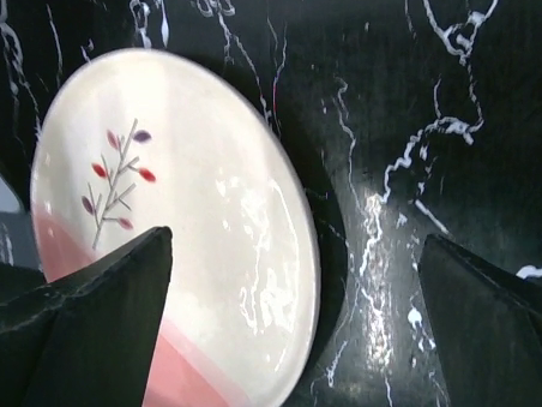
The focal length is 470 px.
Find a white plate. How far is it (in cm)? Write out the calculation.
Location: (144, 127)
Edge pixels: (68, 81), (293, 387)
Size in the image = √((293 - 68)² + (387 - 81)²) = 380 px
True size ≈ 20.1 cm
Distance = focal length × true size / size in the image = 470 × 20.1 / 380 = 24.9 cm
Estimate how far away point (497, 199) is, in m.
0.172
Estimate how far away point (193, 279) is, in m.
0.248
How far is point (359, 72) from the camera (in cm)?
19.0
